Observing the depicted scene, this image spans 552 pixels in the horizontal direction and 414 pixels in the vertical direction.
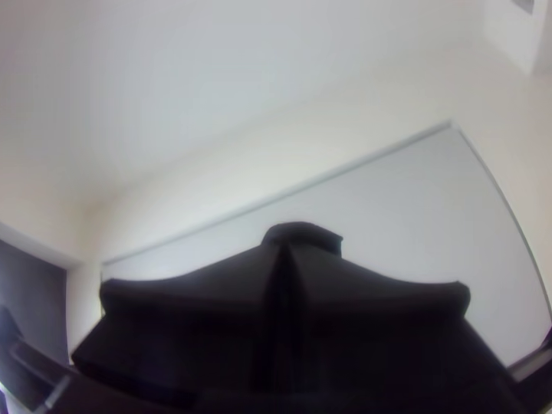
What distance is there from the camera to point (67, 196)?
3.767 ft

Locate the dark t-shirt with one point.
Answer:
(303, 231)

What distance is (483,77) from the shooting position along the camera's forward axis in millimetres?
752

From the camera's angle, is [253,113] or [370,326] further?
[253,113]

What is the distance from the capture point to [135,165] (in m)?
1.09

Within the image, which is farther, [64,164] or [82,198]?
[82,198]

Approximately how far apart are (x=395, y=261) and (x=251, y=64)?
80.0 centimetres

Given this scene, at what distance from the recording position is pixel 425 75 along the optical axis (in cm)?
85.1

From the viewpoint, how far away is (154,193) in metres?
1.13

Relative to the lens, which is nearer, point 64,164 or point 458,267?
point 458,267

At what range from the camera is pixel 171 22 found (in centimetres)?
62.2

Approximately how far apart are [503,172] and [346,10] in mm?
787

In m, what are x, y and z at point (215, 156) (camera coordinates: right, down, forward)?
(-0.251, -0.205, 1.062)

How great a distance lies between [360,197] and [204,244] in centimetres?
58.2

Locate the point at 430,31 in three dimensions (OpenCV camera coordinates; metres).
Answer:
(0.645, -0.710, 0.771)

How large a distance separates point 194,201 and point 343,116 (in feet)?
2.19

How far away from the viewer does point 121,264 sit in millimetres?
1090

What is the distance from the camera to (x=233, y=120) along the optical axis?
1018 millimetres
